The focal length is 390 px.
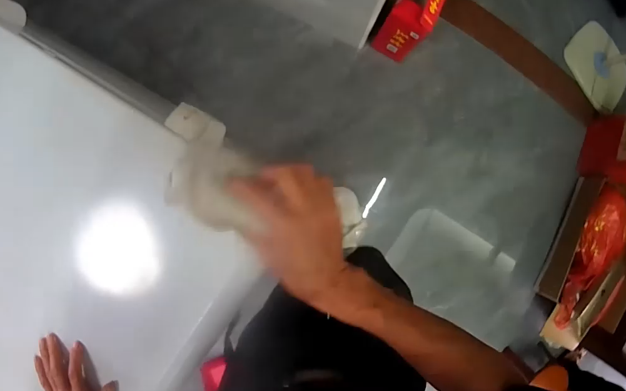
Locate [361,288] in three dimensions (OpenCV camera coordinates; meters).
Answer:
(0.048, 0.089, 0.366)

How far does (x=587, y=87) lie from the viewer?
1265 mm

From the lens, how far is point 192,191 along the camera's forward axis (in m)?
0.37

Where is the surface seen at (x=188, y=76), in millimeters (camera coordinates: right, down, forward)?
(-405, -399, 1189)

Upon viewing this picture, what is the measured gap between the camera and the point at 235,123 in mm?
1208

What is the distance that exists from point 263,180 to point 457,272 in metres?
1.30

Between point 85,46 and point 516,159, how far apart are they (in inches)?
66.82

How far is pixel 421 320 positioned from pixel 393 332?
0.03m

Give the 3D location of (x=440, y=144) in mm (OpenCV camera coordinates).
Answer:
(462, -181, 1324)

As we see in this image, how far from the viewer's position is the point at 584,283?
3.732ft

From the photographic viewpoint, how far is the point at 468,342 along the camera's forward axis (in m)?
0.36

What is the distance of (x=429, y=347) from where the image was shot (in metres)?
0.35

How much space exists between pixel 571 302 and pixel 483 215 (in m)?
0.50

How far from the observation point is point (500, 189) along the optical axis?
1.38 m

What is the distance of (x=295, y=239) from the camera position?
35.1 centimetres

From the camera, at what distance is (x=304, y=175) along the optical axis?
0.37 meters
